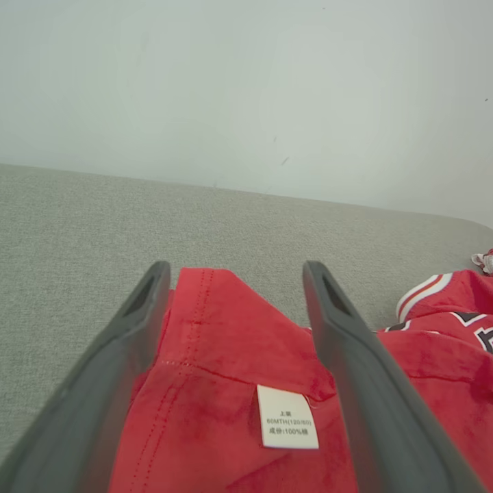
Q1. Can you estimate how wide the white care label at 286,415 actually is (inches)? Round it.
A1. 1 in

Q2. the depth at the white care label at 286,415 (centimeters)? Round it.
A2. 15 cm

